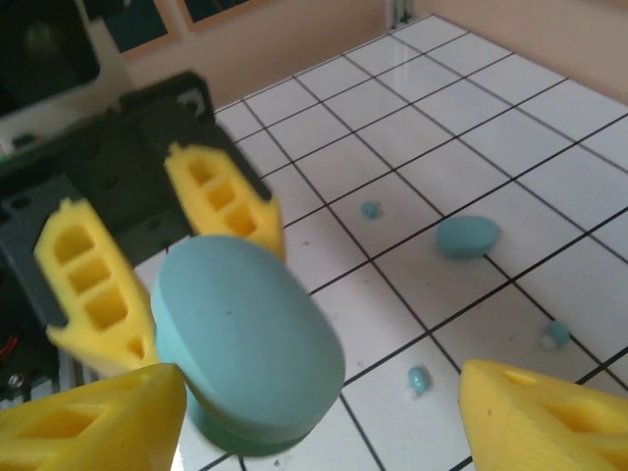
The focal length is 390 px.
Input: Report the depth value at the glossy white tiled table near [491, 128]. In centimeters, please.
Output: 51.5 centimetres.
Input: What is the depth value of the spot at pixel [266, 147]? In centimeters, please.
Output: 57.5 centimetres.
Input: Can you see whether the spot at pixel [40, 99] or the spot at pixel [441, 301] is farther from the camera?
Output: The spot at pixel [441, 301].
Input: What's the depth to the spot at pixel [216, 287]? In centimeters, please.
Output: 9.4 centimetres.
